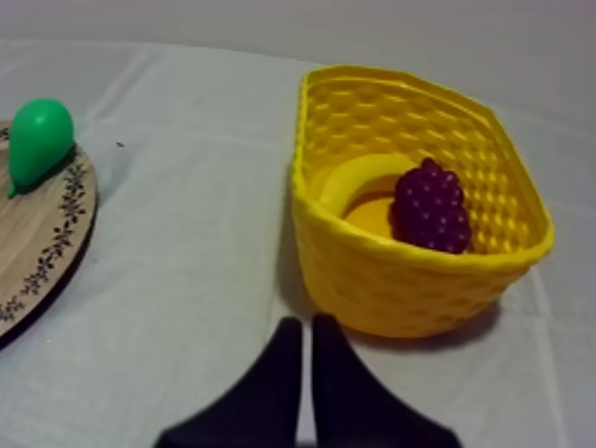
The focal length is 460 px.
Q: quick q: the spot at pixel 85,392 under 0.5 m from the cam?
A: Yep
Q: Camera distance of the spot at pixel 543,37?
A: The spot at pixel 543,37 sits about 0.573 m away.
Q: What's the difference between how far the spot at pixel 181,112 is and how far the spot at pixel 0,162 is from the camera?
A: About 0.096 m.
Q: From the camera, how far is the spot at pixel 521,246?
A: That's 0.310 m.
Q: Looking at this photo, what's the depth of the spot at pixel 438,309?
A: Looks like 0.277 m.
